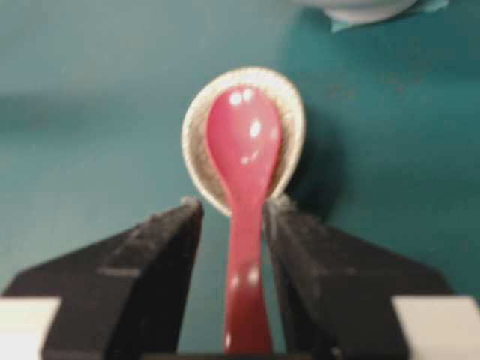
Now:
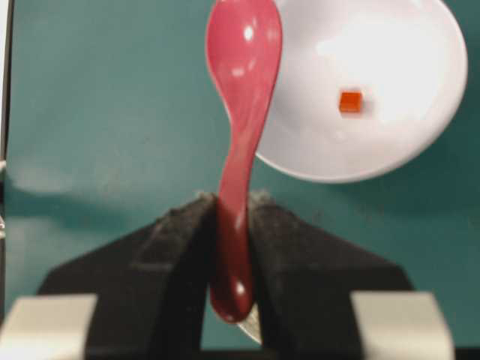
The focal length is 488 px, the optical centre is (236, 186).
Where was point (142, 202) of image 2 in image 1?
[125, 75]
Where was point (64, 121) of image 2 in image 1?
[58, 14]
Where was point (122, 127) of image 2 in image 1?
[118, 11]
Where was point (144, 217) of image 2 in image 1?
[124, 88]
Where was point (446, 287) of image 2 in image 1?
out of view
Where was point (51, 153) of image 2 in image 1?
[36, 43]
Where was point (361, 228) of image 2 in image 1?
[397, 68]
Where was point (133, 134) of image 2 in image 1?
[129, 15]
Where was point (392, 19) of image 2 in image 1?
out of view
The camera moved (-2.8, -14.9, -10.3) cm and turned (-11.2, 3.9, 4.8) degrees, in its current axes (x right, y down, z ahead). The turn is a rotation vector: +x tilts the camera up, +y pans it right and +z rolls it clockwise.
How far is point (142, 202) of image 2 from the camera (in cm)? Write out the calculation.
In image 1: (125, 75)
Lens distortion: small
Corrected for the turn = (125, 75) rotated by (11.2, -3.9, -4.8) degrees = (67, -22)
Shift in y = -22 - 202 = -224 px
Pixels from centre = -22 - 186 = -208 px
Depth = (focal length · move down - pixels from centre · move ahead) / shift = (488 · (-14.9) - (-208) · (-10.3)) / (-224) = (-7271.2 - 2142.4) / (-224) = -9413.6 / (-224) = 42.0 cm
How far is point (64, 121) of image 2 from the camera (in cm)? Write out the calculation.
In image 1: (58, 14)
Lens distortion: small
Corrected for the turn = (58, 14) rotated by (11.2, -3.9, -4.8) degrees = (-20, -90)
Shift in y = -90 - 121 = -211 px
Pixels from centre = -90 - 186 = -276 px
Depth = (focal length · move down - pixels from centre · move ahead) / shift = (488 · (-14.9) - (-276) · (-10.3)) / (-211) = (-7271.2 - 2842.8) / (-211) = -10114 / (-211) = 47.9 cm
